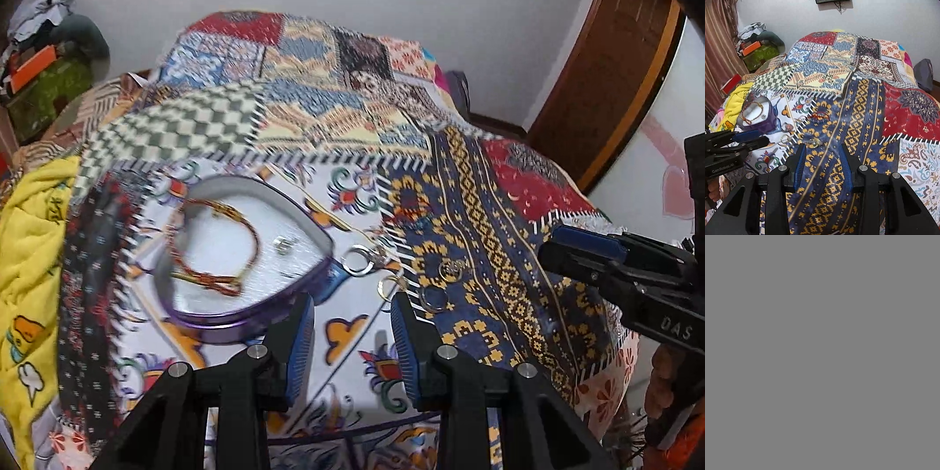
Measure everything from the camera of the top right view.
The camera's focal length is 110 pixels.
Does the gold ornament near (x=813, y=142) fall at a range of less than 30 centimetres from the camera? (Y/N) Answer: Y
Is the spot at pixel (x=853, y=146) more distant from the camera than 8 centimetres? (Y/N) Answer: Y
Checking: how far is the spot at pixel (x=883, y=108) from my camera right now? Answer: roughly 20.1 centimetres
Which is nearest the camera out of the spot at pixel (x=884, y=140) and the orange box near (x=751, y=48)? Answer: the spot at pixel (x=884, y=140)
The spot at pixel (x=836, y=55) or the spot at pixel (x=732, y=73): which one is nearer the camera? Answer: the spot at pixel (x=836, y=55)
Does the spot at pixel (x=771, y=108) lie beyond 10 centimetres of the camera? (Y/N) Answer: Y
